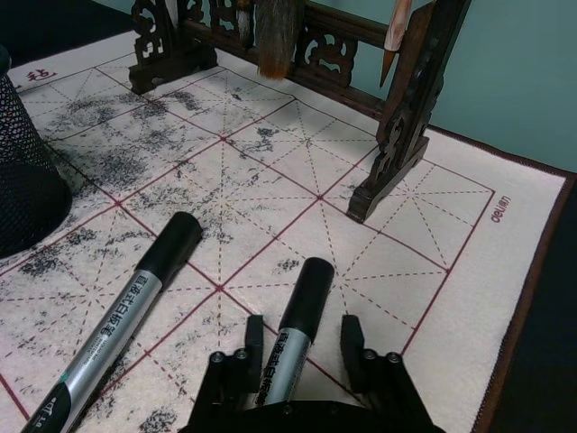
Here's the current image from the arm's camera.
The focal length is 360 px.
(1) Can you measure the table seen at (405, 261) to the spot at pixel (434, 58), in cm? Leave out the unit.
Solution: 11.9
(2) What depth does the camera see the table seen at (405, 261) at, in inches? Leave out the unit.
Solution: 8.7
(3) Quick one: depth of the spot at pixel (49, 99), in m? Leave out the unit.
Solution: 0.325
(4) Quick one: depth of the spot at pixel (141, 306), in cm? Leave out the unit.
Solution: 17.8
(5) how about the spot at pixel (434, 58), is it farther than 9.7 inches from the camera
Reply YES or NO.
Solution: NO.
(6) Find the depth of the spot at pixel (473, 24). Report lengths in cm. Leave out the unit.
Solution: 27.9
